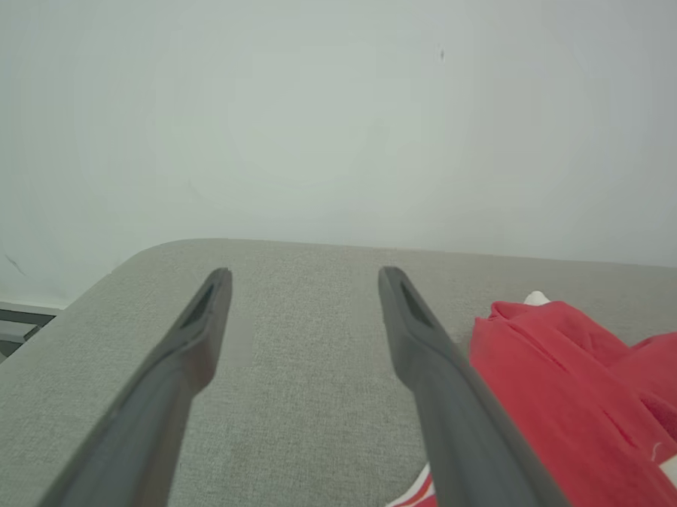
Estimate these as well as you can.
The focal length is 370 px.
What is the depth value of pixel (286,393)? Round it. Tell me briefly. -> Depth: 26 centimetres.
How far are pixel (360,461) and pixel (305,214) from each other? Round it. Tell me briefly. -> 48 centimetres
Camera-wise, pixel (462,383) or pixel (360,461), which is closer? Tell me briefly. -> Should be pixel (462,383).
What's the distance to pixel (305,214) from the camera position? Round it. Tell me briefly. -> Looks like 66 centimetres.
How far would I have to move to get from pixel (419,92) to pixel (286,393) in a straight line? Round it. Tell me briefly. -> Estimated: 50 centimetres.
